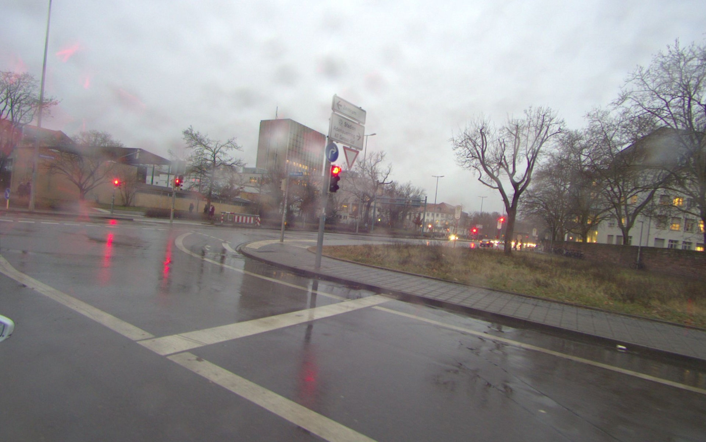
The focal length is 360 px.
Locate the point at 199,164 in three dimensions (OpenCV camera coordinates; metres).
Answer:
(-22.85, -9.40, 53.44)

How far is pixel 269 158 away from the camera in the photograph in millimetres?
11219

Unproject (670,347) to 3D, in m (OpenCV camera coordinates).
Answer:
(5.73, 2.04, 6.59)

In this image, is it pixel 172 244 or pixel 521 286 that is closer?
pixel 521 286

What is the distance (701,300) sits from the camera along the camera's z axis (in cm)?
1097

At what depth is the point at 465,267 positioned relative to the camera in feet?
46.9

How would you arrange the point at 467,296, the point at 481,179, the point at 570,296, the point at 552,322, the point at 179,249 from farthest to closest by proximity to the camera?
1. the point at 481,179
2. the point at 179,249
3. the point at 570,296
4. the point at 467,296
5. the point at 552,322

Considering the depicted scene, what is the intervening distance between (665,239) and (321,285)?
6873 centimetres

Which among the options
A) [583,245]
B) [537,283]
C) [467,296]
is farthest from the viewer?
[583,245]

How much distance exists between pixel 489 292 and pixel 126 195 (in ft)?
169

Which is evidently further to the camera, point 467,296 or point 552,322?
point 467,296

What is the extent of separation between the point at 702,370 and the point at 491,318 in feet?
11.1

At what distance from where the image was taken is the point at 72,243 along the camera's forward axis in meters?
11.5

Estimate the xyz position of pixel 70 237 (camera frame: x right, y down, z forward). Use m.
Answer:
(-9.16, 0.21, 11.69)

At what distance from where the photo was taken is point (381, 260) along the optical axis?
1426 cm

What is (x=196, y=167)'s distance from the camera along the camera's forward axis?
5441 cm

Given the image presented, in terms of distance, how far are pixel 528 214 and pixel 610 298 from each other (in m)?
54.4

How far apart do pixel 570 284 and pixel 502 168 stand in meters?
14.4

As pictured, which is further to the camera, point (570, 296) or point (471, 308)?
point (570, 296)

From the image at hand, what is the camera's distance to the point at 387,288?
9.42m

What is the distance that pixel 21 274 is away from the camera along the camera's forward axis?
10806mm

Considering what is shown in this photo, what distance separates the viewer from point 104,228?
15.4 meters

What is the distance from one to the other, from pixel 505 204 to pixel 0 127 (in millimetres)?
26351
